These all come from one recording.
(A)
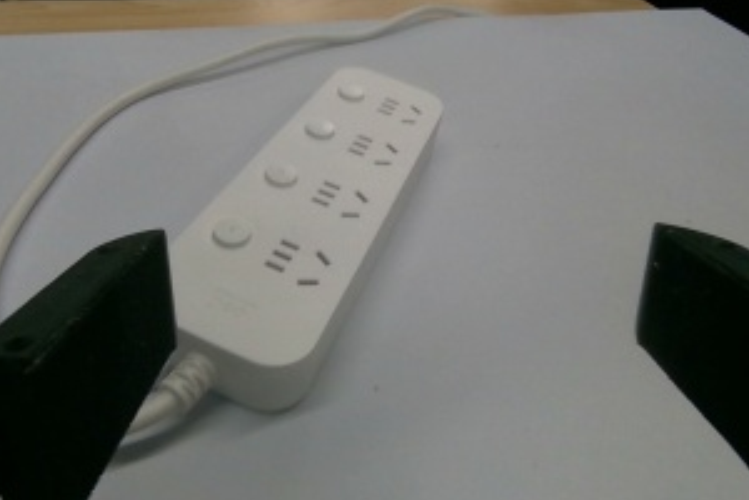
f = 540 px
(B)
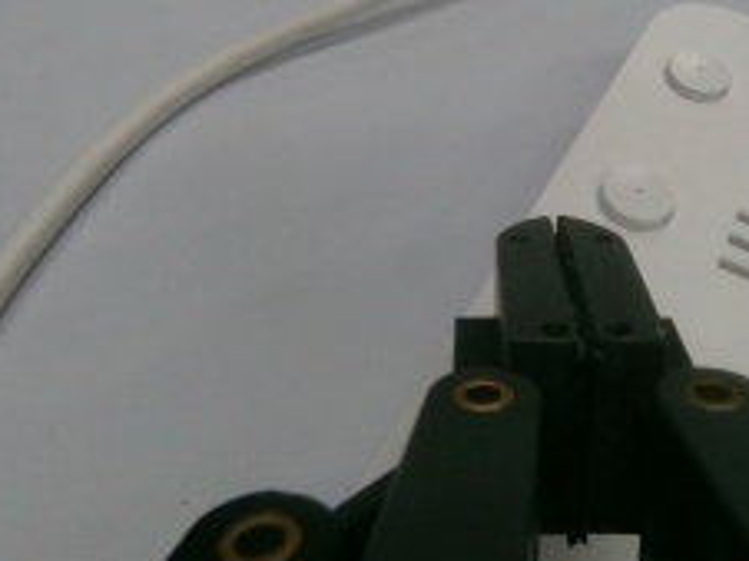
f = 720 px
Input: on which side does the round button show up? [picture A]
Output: left
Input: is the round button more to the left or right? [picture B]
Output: right
